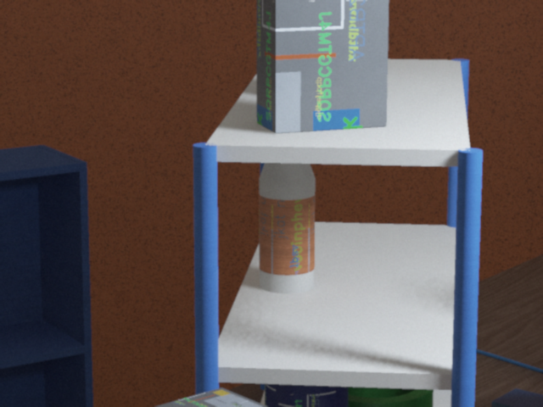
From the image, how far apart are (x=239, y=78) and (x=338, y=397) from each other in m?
2.535

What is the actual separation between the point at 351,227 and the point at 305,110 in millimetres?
385

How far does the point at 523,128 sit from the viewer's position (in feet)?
11.832

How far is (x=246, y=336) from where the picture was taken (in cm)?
115.1

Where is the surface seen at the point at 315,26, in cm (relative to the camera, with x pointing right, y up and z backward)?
(3.0, 12.0, -108.1)

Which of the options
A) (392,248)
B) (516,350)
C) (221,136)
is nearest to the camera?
(221,136)

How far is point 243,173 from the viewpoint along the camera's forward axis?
3.782 meters

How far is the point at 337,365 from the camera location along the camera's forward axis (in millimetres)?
1089

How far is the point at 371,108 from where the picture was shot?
1107 millimetres

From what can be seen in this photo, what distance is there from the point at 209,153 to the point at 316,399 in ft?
0.891

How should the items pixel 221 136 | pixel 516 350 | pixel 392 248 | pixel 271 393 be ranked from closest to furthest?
1. pixel 221 136
2. pixel 271 393
3. pixel 392 248
4. pixel 516 350

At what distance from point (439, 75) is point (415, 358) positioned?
331 millimetres

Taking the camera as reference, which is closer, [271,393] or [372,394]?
[271,393]

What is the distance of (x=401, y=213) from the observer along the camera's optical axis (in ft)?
12.192

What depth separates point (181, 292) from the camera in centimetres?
388.8

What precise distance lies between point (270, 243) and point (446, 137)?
0.739 ft

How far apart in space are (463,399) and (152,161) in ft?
9.200

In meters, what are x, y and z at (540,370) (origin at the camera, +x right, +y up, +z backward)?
(0.265, -0.164, -1.566)

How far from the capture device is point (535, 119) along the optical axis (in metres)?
3.596

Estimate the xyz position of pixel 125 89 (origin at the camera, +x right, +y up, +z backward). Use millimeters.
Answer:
(-350, 273, -3803)

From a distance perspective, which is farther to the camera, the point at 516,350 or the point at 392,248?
the point at 516,350

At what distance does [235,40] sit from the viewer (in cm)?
371.4

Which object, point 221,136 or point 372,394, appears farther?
point 372,394
